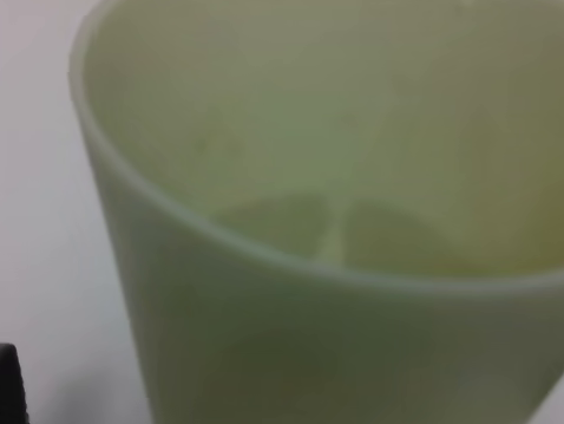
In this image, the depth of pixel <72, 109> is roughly 260 millimetres.
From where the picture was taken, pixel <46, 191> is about 222 millimetres away.
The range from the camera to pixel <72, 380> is 169 millimetres.
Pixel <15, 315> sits 182 millimetres from the camera.
